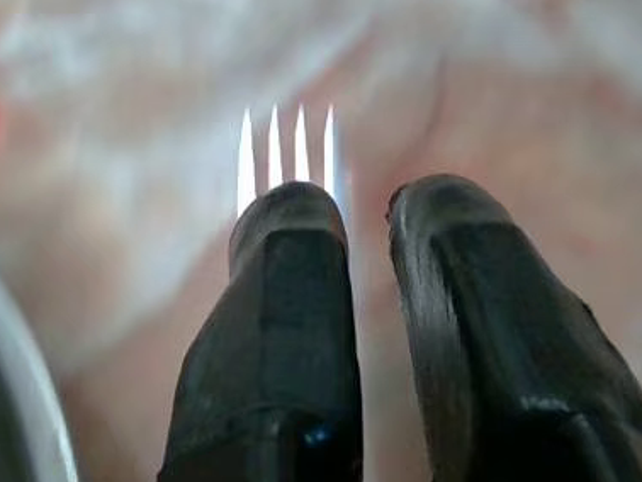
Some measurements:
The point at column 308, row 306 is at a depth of 3 inches.
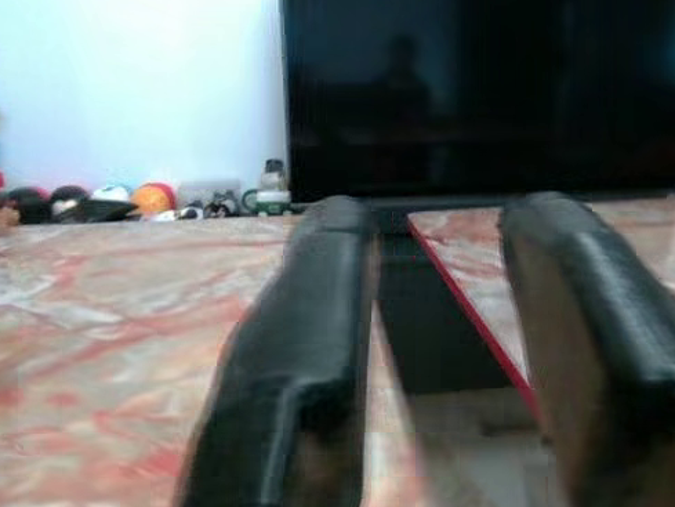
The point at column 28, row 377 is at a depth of 19 inches.
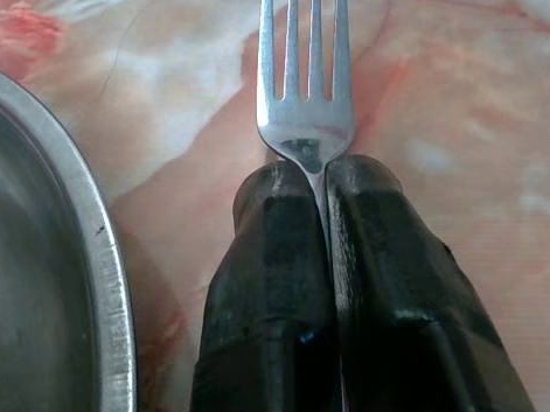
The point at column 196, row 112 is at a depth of 5 inches.
